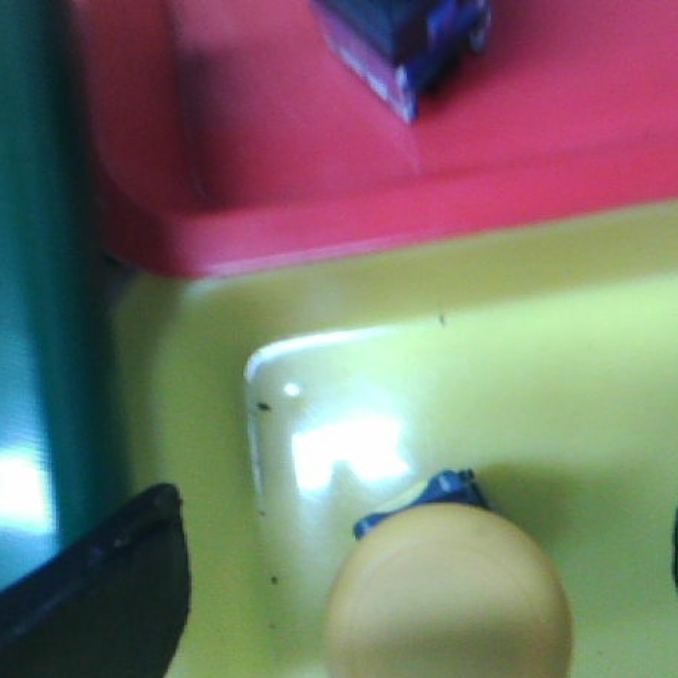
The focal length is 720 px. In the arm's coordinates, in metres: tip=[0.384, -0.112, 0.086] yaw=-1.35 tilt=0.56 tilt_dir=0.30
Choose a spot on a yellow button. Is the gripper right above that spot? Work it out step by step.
Yellow button: pixel (450, 612)
Going straight down, the gripper lands at: (446, 535)
Offset right in the image ≈ 0.001 m
Offset up in the image ≈ -0.010 m
Image right, in the arm's axes = (cos(yaw), sin(yaw)) = (cos(-1.35), sin(-1.35)) = (0.219, -0.976)
Image up, in the arm's axes = (-sin(yaw), cos(yaw)) = (0.976, 0.219)
Move = offset right × image right + offset up × image up = 0.001 × (0.219, -0.976) + (-0.010) × (0.976, 0.219) = (-0.010, -0.003) m
New position = tip + move = (0.384, -0.112) + (-0.010, -0.003) = (0.374, -0.115) m
Distance to move = √((-0.010)² + (-0.003)²) = 0.010 m
Lined up (within 0.02 m)? 0.010 < 0.02, so yes
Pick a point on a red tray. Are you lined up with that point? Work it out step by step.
Red tray: pixel (249, 155)
Going straight down, the gripper lands at: (446, 535)
Offset right in the image ≈ -0.052 m
Offset up in the image ≈ 0.096 m
Image right, in the arm's axes = (cos(yaw), sin(yaw)) = (cos(-1.35), sin(-1.35)) = (0.219, -0.976)
Image up, in the arm's axes = (-sin(yaw), cos(yaw)) = (0.976, 0.219)
Move = offset right × image right + offset up × image up = -0.052 × (0.219, -0.976) + 0.096 × (0.976, 0.219) = (0.082, 0.072) m
New position = tip + move = (0.384, -0.112) + (0.082, 0.072) = (0.466, -0.040) m
Distance to move = √(0.082² + 0.072²) = 0.109 m
Lined up (within 0.02 m)? 0.109 ≥ 0.02, so no
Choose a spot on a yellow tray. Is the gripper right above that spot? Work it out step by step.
Yellow tray: pixel (584, 360)
Going straight down, the gripper lands at: (446, 535)
Offset right in the image ≈ 0.033 m
Offset up in the image ≈ 0.039 m
Image right, in the arm's axes = (cos(yaw), sin(yaw)) = (cos(-1.35), sin(-1.35)) = (0.219, -0.976)
Image up, in the arm's axes = (-sin(yaw), cos(yaw)) = (0.976, 0.219)
Move = offset right × image right + offset up × image up = 0.033 × (0.219, -0.976) + 0.039 × (0.976, 0.219) = (0.045, -0.024) m
New position = tip + move = (0.384, -0.112) + (0.045, -0.024) = (0.429, -0.136) m
Distance to move = √(0.045² + (-0.024)²) = 0.051 m
Lined up (within 0.02 m)? 0.051 ≥ 0.02, so no
